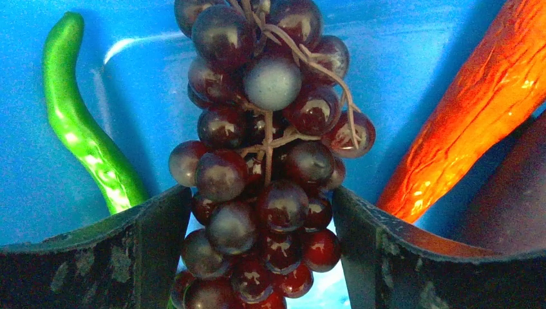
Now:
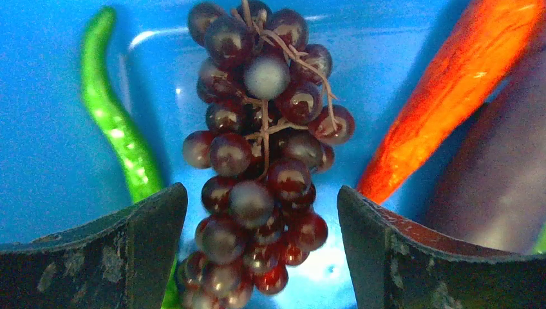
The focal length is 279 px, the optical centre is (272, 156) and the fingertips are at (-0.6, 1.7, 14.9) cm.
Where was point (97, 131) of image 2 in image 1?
[70, 157]
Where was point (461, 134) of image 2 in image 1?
[500, 155]
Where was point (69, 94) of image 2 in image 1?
[34, 118]
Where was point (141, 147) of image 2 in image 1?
[122, 173]
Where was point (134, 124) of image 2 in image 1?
[114, 147]
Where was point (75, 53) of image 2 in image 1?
[36, 69]
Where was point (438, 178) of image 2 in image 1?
[470, 205]
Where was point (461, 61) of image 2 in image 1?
[503, 67]
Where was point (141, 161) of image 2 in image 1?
[124, 189]
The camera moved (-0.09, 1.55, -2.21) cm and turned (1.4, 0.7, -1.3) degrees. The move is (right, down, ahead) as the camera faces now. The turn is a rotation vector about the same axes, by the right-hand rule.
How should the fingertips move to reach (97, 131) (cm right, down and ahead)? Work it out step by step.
In image 1: (70, 157)
Lens distortion: small
Corrected for the turn = (70, 157) rotated by (-1.4, -0.7, 1.3) degrees = (65, 159)
Parallax in x = 65 - 97 = -32 px
Pixels from centre = 65 - 272 = -207 px
Depth = (focal length · move right - pixels from centre · move ahead) / parallax = (279 · (-0.09) - (-207) · (-2.21)) / (-32) = (-25.11 - 457.47) / (-32) = -482.58 / (-32) = 15.1 cm
Right of the camera = (x - centre x) · depth / focal length = (97 - 272) · 15.1 / 279 = -9.5 cm
Down from the camera = (y - centre y) · depth / focal length = (131 - 156) · 15.1 / 279 = -1.4 cm
From the fingertips = (right, down, depth) - fingertips = (-9.5, -1.4, 15.1) - (-0.6, 1.7, 14.9) = (-8.9, -3.1, 0.2) cm
Between the fingers? no
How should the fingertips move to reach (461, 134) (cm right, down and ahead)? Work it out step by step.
In image 1: (500, 155)
Lens distortion: small
Corrected for the turn = (500, 155) rotated by (-1.4, -0.7, 1.3) degrees = (494, 167)
Parallax in x = 494 - 461 = 33 px
Pixels from centre = 494 - 272 = 222 px
Depth = (focal length · move right - pixels from centre · move ahead) / parallax = (279 · (-0.09) - 222 · (-2.21)) / 33 = (-25.11 - (-490.62)) / 33 = 465.51 / 33 = 14.1 cm
Right of the camera = (x - centre x) · depth / focal length = (461 - 272) · 14.1 / 279 = 9.6 cm
Down from the camera = (y - centre y) · depth / focal length = (134 - 156) · 14.1 / 279 = -1.1 cm
From the fingertips = (right, down, depth) - fingertips = (9.6, -1.1, 14.1) - (-0.6, 1.7, 14.9) = (10.2, -2.8, -0.8) cm
Between the fingers? no
